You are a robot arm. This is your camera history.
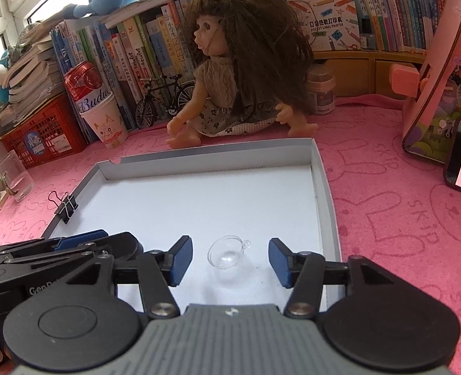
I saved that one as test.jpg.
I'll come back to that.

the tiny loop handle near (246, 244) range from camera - 8 inches
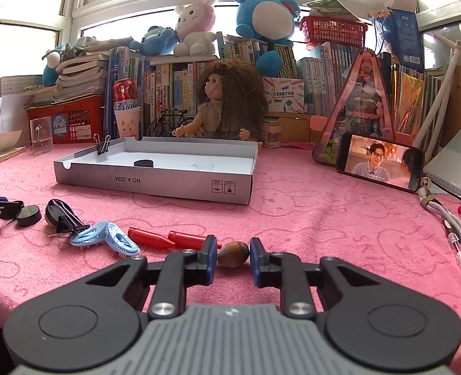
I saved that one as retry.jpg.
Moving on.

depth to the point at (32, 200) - 9 inches
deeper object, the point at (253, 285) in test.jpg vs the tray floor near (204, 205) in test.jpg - The tray floor near (204, 205) in test.jpg
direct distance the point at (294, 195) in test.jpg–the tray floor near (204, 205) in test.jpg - 4 inches
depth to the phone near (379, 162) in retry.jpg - 14 inches
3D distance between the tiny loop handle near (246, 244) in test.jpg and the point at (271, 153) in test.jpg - 4 inches
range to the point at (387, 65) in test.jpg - 12 inches
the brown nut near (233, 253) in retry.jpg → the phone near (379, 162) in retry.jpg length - 14 inches
